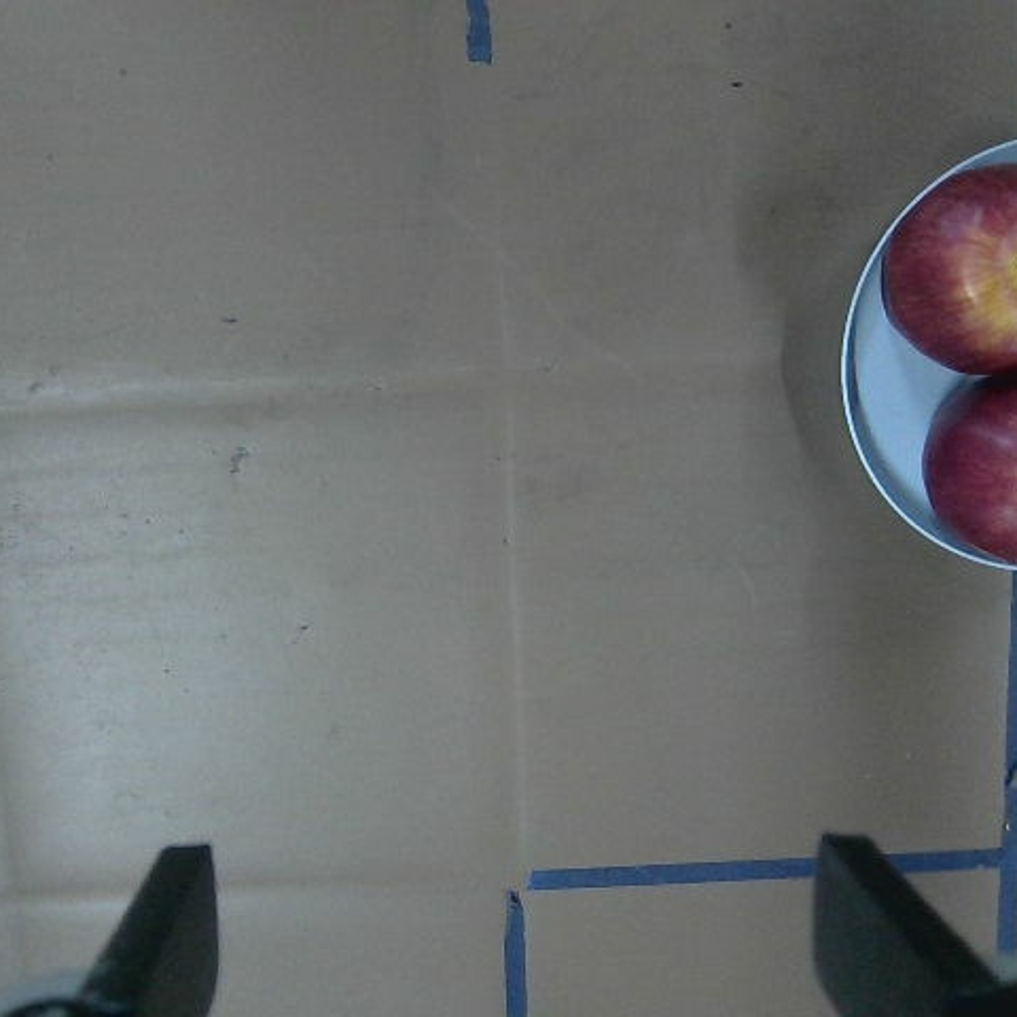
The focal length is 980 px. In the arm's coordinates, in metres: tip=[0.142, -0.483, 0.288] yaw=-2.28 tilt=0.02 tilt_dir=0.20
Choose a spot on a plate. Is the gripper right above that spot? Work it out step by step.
Plate: pixel (895, 386)
Spot straight below the gripper: (477, 586)
Offset right in the picture: about 0.184 m
Offset up in the picture: about 0.087 m
Picture right, in the arm's axes = (cos(yaw), sin(yaw)) = (cos(-2.28), sin(-2.28)) = (-0.651, -0.759)
Picture up, in the arm's axes = (-sin(yaw), cos(yaw)) = (0.759, -0.651)
Move = offset right * picture right + offset up * picture up = 0.184 * (-0.651, -0.759) + 0.087 * (0.759, -0.651) = (-0.054, -0.196) m
Target = tip + move = (0.142, -0.483) + (-0.054, -0.196) = (0.088, -0.679) m
Distance to move = sqrt((-0.054)^2 + (-0.196)^2) = 0.203 m
Lined up (within 0.02 m)? 0.203 >= 0.02, so no
